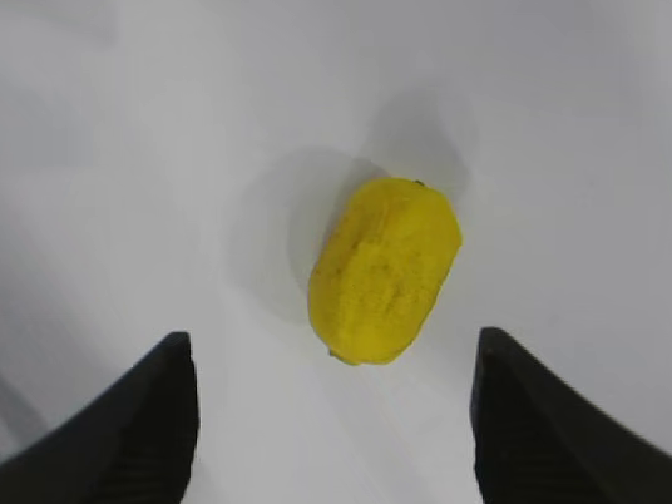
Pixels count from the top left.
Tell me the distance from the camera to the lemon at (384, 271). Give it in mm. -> 213
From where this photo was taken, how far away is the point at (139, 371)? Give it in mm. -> 100
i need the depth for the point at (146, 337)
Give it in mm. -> 255
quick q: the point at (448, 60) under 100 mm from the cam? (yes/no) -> No
